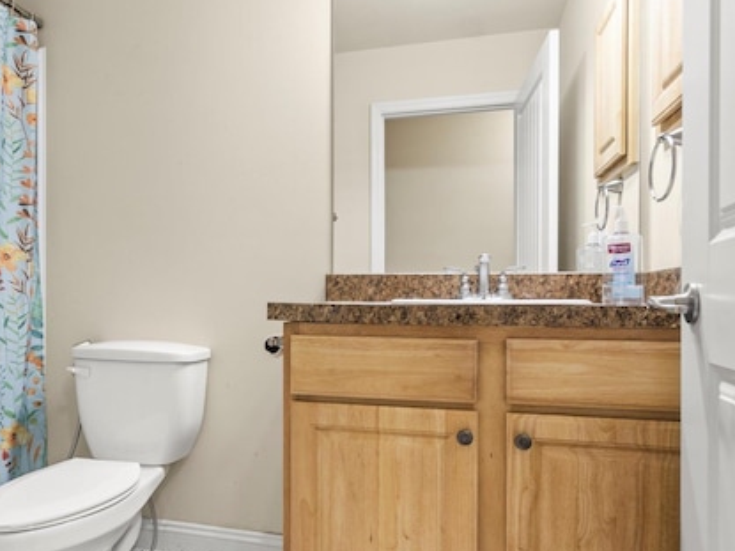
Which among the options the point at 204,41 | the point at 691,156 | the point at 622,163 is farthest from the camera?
the point at 204,41

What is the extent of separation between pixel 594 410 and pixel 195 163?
143 centimetres

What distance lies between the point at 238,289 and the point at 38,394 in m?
0.86

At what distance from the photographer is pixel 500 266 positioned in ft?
5.58

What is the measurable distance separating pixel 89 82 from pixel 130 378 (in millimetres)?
1089

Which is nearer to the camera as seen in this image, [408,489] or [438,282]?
[408,489]

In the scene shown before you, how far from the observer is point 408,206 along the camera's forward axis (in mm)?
1772

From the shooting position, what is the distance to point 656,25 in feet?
4.70

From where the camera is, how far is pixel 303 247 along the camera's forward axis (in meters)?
1.77

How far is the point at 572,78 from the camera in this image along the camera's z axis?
5.51 ft

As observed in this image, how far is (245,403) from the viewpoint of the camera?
178 cm

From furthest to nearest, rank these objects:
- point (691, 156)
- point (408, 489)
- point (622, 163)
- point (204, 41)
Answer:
point (204, 41)
point (622, 163)
point (408, 489)
point (691, 156)

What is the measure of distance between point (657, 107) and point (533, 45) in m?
0.48

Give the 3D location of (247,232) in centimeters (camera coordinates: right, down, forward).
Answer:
(-40, -14, 180)

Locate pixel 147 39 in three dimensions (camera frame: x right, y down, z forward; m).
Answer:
(-0.77, -0.81, 1.90)

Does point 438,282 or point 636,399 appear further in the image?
point 438,282

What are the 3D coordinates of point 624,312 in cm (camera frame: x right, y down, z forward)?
(46, 7, 105)

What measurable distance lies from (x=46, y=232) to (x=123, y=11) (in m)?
0.83

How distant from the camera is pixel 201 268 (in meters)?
1.82

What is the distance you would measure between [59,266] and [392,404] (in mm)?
1467

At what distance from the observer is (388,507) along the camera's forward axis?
1.09m

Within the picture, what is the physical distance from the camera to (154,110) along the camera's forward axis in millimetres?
1889

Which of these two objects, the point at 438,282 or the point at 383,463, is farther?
the point at 438,282
